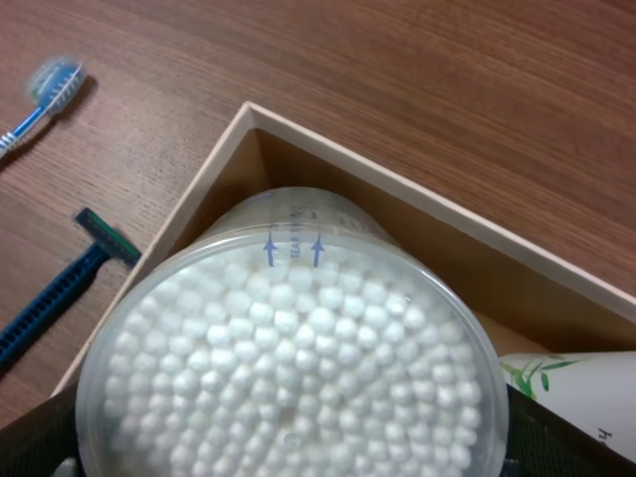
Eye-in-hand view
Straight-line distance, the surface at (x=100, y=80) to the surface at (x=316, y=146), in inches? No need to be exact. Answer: Approx. 8 inches
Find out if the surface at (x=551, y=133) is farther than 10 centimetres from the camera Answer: Yes
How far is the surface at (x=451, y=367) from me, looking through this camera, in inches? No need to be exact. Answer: Approx. 3 inches
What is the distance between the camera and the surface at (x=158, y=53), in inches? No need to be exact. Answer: Approx. 11 inches
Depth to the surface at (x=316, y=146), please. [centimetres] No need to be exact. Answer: Approx. 15 centimetres
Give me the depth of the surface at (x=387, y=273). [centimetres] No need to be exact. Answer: Approx. 7 centimetres
